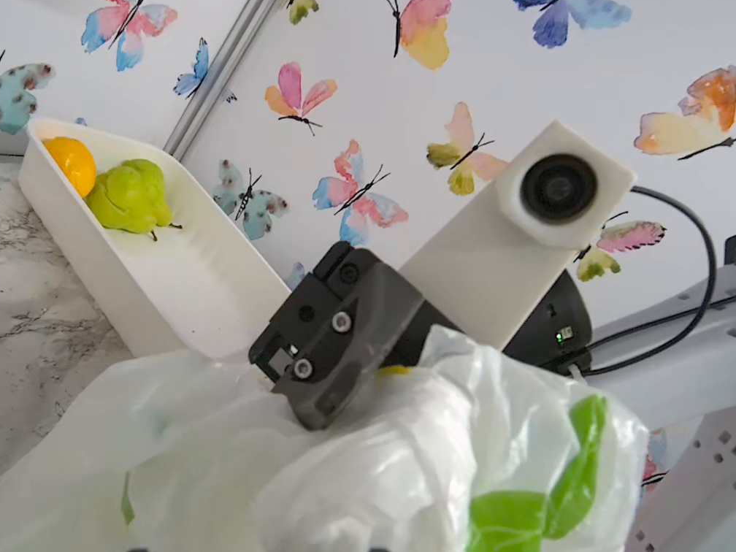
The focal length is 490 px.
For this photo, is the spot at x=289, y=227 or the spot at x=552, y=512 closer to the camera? spot at x=552, y=512
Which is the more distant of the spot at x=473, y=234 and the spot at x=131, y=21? spot at x=131, y=21
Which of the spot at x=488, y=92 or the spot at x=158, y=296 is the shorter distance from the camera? spot at x=158, y=296
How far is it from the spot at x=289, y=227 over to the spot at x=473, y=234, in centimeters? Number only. 67.6
